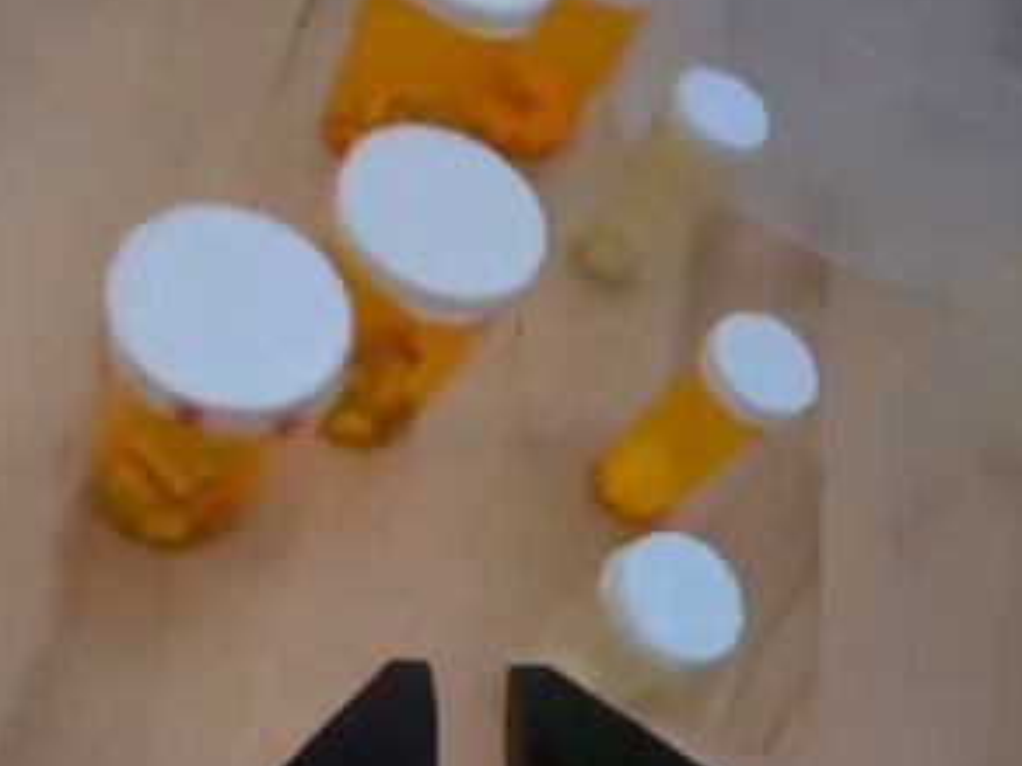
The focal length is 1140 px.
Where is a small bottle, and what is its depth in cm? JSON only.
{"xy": [225, 295], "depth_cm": 20.5}
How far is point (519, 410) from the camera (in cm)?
30.3
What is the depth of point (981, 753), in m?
0.304
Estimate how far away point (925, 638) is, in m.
0.315
